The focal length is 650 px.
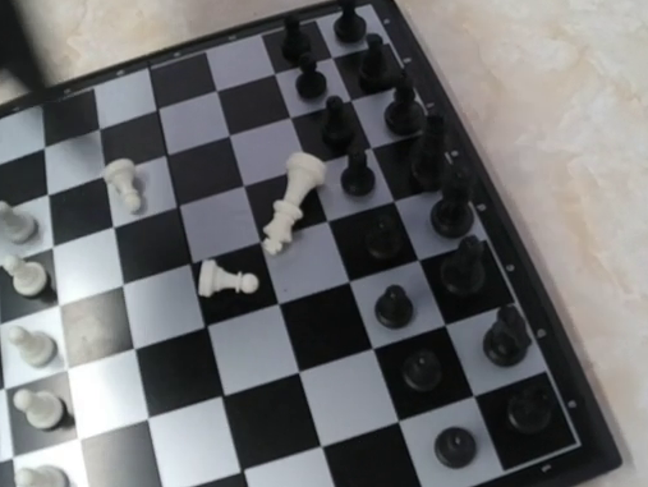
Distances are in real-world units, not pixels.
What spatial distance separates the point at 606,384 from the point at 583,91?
0.162m

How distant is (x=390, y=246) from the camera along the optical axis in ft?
0.898

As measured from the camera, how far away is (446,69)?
0.350m

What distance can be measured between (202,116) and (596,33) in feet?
0.755

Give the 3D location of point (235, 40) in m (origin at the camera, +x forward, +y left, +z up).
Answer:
(0.351, 0.049, 0.112)

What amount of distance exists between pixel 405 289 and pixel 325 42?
15.0 centimetres

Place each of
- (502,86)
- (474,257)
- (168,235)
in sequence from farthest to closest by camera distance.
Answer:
(502,86) > (168,235) > (474,257)

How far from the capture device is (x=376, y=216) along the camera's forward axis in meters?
0.291

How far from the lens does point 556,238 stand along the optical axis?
0.297m

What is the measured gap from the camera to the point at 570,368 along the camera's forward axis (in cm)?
25.2

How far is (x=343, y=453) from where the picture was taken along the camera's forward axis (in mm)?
244

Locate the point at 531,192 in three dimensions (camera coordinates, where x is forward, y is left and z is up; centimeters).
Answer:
(31.0, -10.1, 2.5)

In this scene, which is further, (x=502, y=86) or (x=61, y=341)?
(x=502, y=86)

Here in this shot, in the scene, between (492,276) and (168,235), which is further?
(168,235)

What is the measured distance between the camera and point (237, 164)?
0.310 meters

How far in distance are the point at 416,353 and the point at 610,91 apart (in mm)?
199

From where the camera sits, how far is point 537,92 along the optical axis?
339 millimetres

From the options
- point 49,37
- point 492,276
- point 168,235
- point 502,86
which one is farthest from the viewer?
point 49,37

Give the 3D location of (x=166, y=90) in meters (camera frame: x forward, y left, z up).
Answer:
(0.338, 0.083, 0.082)

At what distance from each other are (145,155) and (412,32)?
0.512 feet

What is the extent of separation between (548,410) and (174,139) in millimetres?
215

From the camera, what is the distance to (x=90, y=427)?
0.839 ft

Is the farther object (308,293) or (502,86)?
(502,86)
